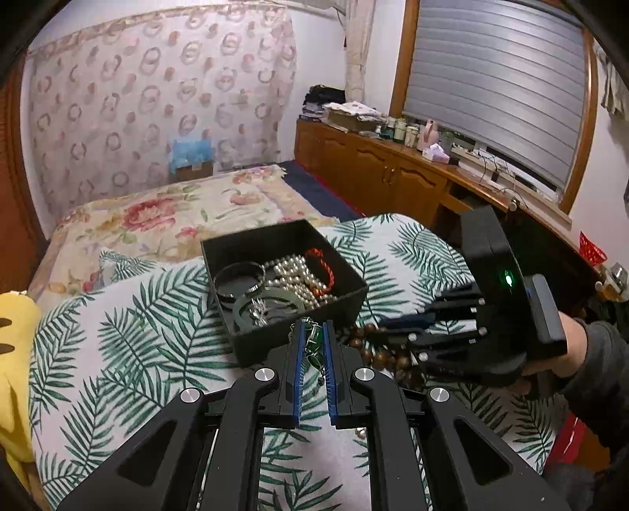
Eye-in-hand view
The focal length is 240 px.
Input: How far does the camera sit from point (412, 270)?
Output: roughly 33.4 cm
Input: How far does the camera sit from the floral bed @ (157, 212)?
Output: roughly 89.1 cm
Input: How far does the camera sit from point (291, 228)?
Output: roughly 28.6 cm
